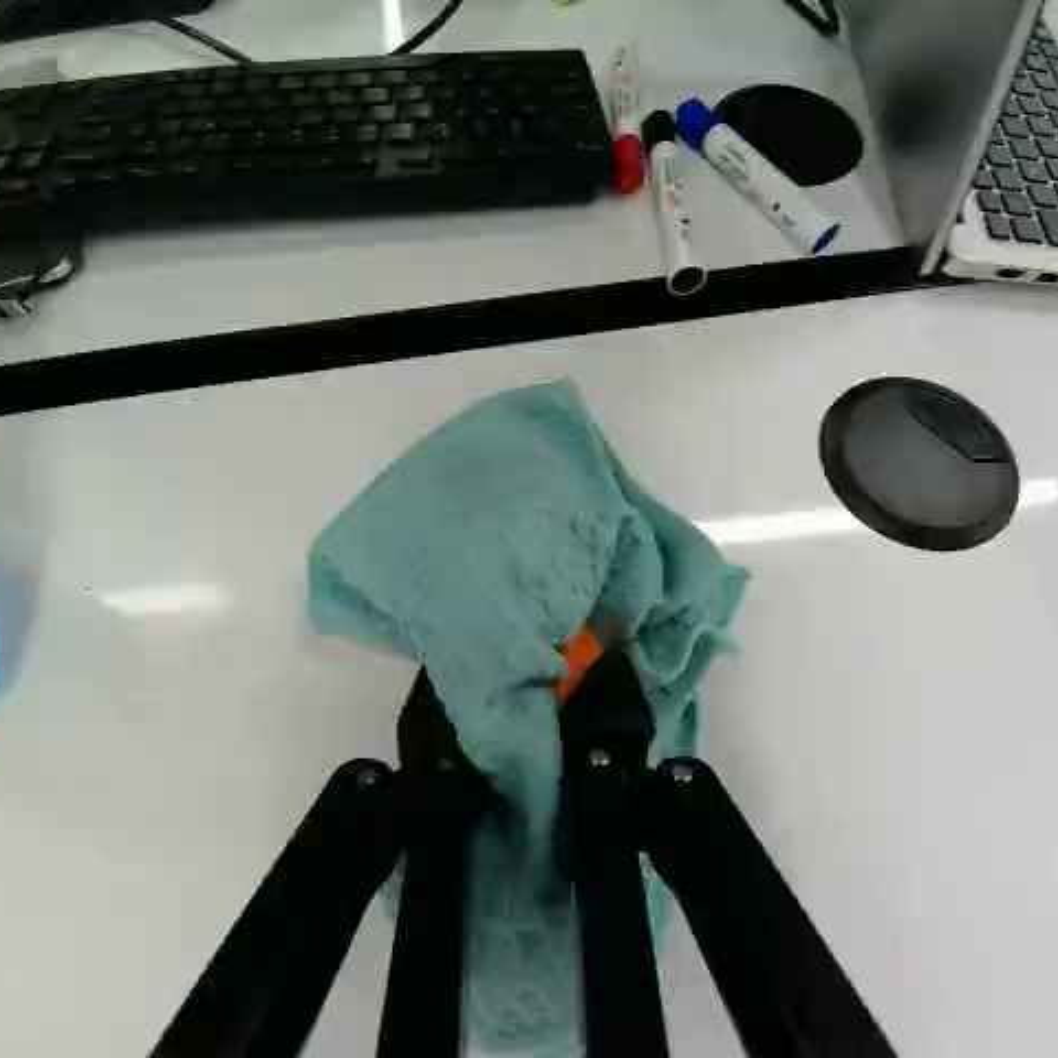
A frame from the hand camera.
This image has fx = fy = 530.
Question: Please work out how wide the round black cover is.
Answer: I'd estimate 0.091 m.

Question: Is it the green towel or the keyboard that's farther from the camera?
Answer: That would be the keyboard.

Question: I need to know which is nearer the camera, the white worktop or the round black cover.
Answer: Looks like the white worktop.

